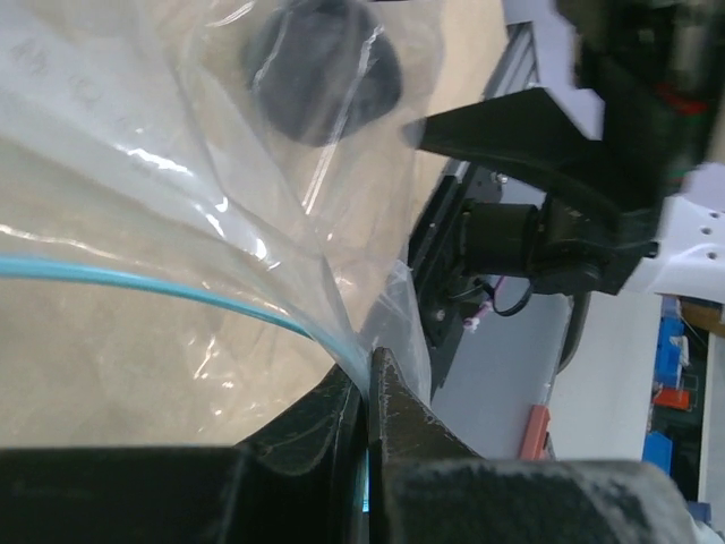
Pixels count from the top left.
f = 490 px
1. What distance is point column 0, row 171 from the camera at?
0.154 m
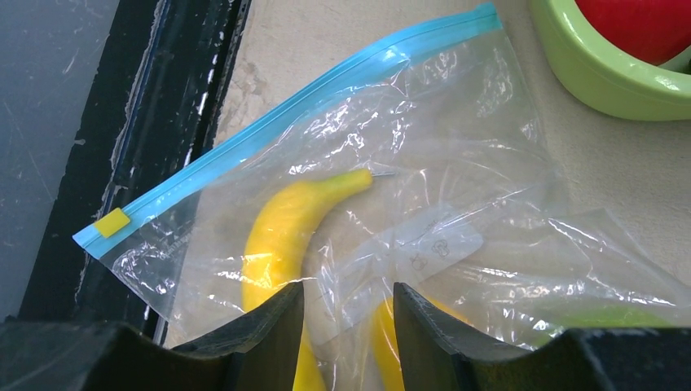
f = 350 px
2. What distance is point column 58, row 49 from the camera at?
0.313 m
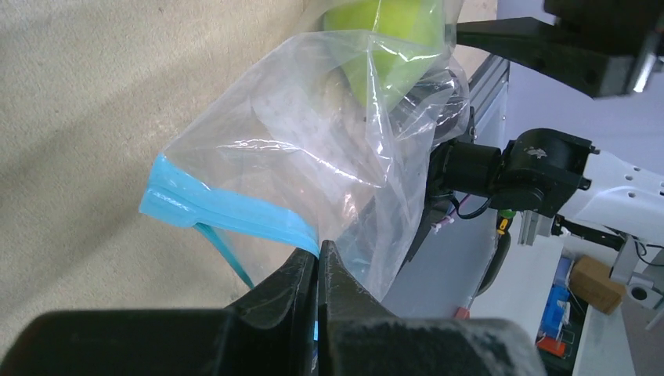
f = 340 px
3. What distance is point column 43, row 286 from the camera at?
0.135 m
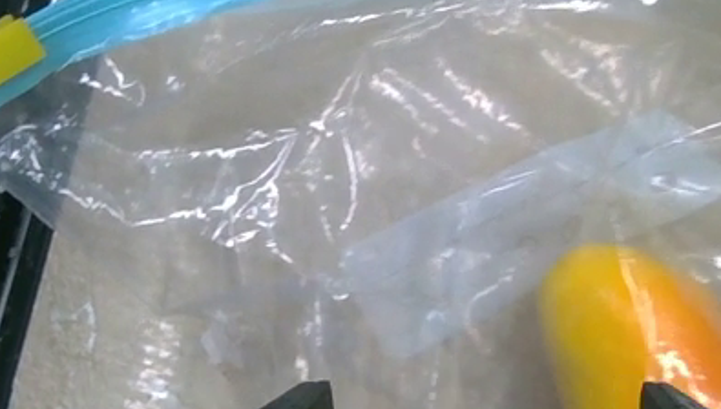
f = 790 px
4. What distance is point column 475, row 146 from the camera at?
0.255 m
